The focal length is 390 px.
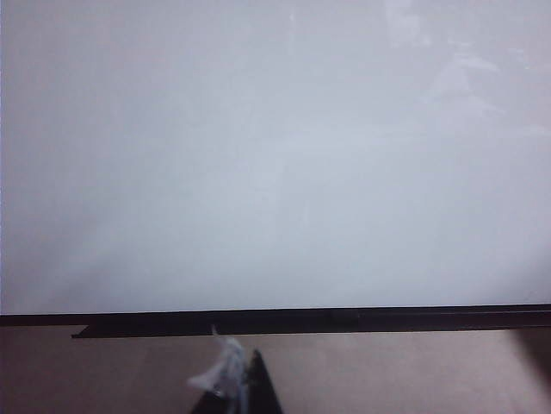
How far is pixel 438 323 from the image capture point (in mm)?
461

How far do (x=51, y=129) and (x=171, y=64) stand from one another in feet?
0.471

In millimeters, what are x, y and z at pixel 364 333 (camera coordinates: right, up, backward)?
(94, -144, -451)

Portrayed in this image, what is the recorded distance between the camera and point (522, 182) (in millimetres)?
414

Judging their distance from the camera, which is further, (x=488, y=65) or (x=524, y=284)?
(x=524, y=284)

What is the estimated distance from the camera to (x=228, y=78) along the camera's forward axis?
1.240ft

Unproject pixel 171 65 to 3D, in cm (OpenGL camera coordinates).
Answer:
(-10.6, 13.6, -37.4)

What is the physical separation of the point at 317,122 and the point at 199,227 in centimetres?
17.4

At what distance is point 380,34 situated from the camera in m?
0.361

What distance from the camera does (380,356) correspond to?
41.8cm

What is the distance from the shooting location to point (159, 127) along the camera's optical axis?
15.60 inches

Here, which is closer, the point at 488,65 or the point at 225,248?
the point at 488,65

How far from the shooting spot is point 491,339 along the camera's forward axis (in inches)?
17.11

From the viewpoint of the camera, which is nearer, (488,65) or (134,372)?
(488,65)

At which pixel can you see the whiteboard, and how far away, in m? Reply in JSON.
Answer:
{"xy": [275, 155], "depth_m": 0.406}

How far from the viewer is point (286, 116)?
0.391 metres

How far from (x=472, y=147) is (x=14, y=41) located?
1.499 ft

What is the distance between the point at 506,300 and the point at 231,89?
40.2cm
